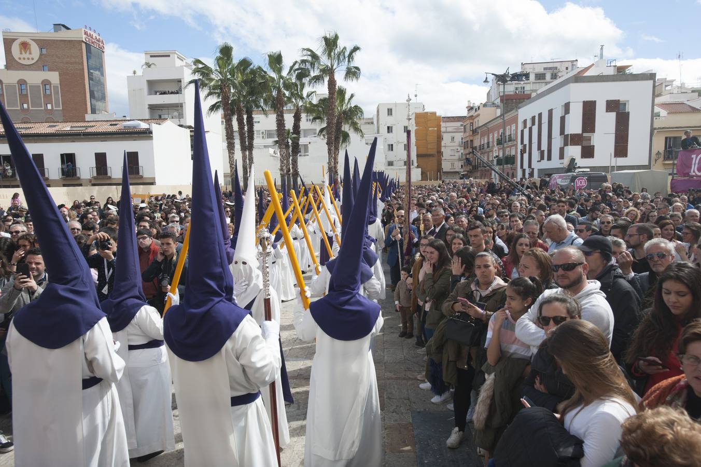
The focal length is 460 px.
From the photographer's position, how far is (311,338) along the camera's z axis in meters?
3.53

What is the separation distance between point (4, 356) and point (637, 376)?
18.2 ft

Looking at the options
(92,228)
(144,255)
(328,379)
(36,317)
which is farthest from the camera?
(92,228)

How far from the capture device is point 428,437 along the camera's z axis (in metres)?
4.15

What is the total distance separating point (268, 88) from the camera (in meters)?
23.8

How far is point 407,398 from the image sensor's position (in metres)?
4.93

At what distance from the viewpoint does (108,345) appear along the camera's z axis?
9.77ft

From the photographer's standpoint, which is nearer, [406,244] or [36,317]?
[36,317]

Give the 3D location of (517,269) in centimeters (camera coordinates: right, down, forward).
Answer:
(176, 38, 488)

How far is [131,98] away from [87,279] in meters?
47.6

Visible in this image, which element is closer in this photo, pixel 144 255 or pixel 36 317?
pixel 36 317

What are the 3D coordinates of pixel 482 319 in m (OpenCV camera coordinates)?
(1.04, 0.67, 3.63)

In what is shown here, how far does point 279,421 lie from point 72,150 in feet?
108

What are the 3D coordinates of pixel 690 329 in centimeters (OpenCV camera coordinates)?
(153, 43, 208)

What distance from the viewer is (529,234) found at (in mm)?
5867

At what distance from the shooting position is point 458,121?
71.2 meters

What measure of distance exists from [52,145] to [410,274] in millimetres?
32251

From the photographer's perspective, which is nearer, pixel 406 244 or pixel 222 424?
pixel 222 424

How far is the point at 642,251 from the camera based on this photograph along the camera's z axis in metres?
5.12

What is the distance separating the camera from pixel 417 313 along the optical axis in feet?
21.2

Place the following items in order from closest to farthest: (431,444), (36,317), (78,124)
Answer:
(36,317) < (431,444) < (78,124)

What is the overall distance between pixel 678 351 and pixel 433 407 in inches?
114

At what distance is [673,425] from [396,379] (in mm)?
4050
